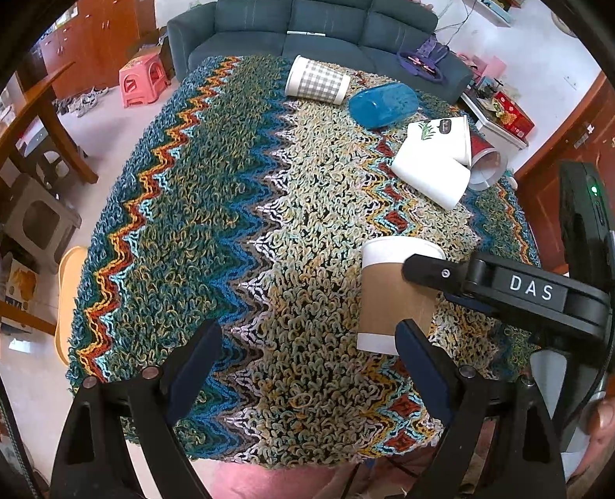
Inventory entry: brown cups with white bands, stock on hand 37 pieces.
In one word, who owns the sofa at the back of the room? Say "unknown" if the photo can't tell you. Unknown
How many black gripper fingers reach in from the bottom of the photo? There are two black gripper fingers.
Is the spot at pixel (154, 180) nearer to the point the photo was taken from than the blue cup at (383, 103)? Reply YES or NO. YES
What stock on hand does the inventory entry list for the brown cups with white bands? 37 pieces
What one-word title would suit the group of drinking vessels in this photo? Cups
